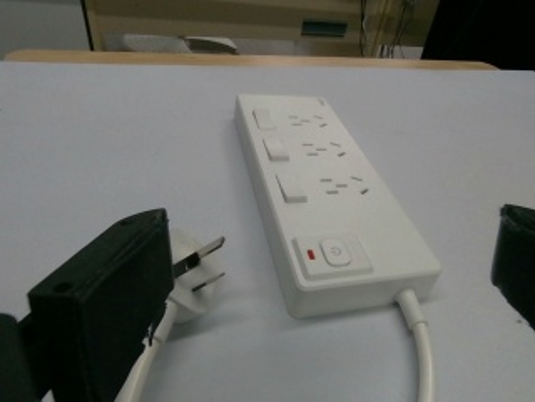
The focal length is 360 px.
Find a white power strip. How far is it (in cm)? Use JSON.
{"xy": [351, 255], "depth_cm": 19.5}
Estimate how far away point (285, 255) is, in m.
0.195
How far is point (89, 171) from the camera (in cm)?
25.4
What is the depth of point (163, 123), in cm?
31.6
